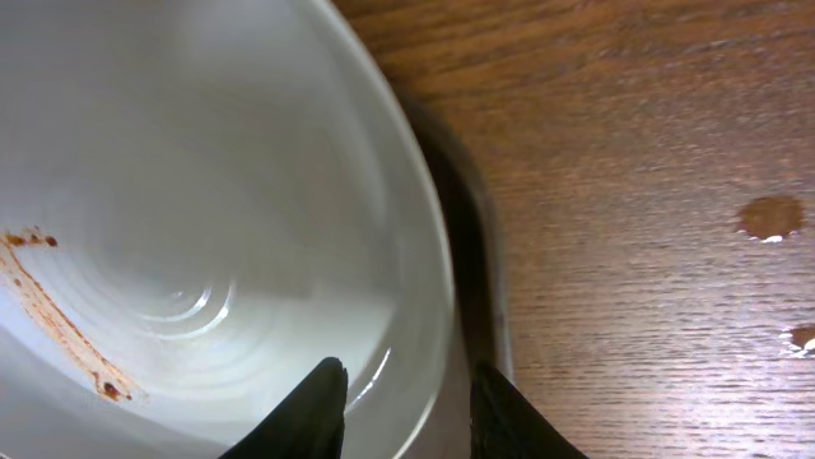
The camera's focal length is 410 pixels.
Side offset from my fingertips to the pale plate seen at column 192, row 217?
Answer:
It comes to 6.7 cm left.
With depth held fixed, what translation aligns the gripper with the tray seen at column 478, row 293?
Answer:
The move is 2.1 cm right and 0.6 cm up.
Looking at this photo, what's the depth of the pale plate seen at column 192, row 217?
Answer:
Looks like 13.1 cm.
How far away along the pointing direction is the tray seen at column 478, row 293 from the gripper fingertips?
Answer:
2.7 cm.
